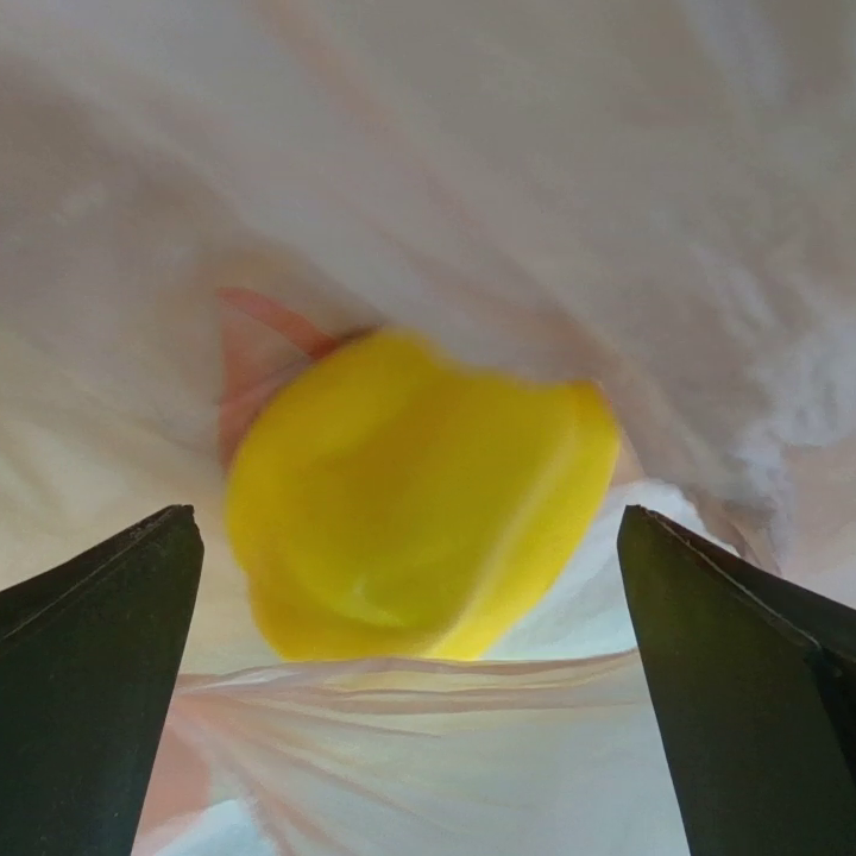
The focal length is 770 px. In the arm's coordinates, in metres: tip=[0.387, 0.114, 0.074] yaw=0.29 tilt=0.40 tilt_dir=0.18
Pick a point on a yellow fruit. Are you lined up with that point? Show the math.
Yellow fruit: at (425, 465)
Going straight down, the gripper lands at: (320, 326)
Error right in the picture ≈ 0.011 m
Error up in the picture ≈ -0.013 m
Picture right, in the arm's axes = (cos(yaw), sin(yaw)) = (cos(0.29), sin(0.29)) = (0.958, 0.286)
Picture up, in the arm's axes = (-sin(yaw), cos(yaw)) = (-0.286, 0.958)
Move = error right · picture right + error up · picture up = 0.011 · (0.958, 0.286) + (-0.013) · (-0.286, 0.958) = (0.014, -0.009) m
Target = tip + move = (0.387, 0.114) + (0.014, -0.009) = (0.401, 0.105) m
Distance to move = √(0.014² + (-0.009)²) = 0.017 m
Lined up (within 0.02 m)? 0.017 < 0.02, so yes
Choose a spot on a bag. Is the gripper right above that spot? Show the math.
Bag: at (38, 215)
Going straight down, the gripper lands at: (320, 326)
Error right in the picture ≈ -0.047 m
Error up in the picture ≈ 0.045 m
Picture right, in the arm's axes = (cos(yaw), sin(yaw)) = (cos(0.29), sin(0.29)) = (0.958, 0.286)
Picture up, in the arm's axes = (-sin(yaw), cos(yaw)) = (-0.286, 0.958)
Move = error right · picture right + error up · picture up = -0.047 · (0.958, 0.286) + 0.045 · (-0.286, 0.958) = (-0.058, 0.030) m
Target = tip + move = (0.387, 0.114) + (-0.058, 0.030) = (0.329, 0.144) m
Distance to move = √((-0.058)² + 0.030²) = 0.065 m
Lined up (within 0.02 m)? 0.065 ≥ 0.02, so no
